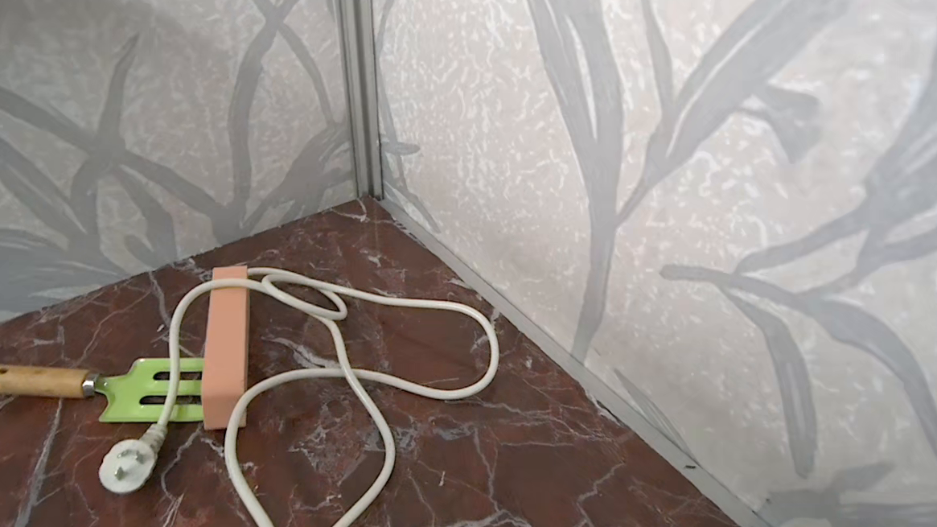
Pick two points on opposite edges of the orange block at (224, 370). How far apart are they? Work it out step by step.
Real size ≈ 12.3 cm
Edge pixels: (221, 430), (229, 288)
Size in pixels = √((229 - 221)² + (430 - 288)²) = 142 px
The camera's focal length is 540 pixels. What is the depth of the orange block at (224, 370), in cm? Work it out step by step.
Depth = focal length · real size / size in pixels = 540 · 12.3 / 142 = 46.8 cm
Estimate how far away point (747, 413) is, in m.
0.42
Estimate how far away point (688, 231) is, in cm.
41.2
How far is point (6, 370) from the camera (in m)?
0.46
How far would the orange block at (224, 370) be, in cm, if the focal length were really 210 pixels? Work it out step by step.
Depth = focal length · real size / size in pixels = 210 · 12.3 / 142 = 18.2 cm
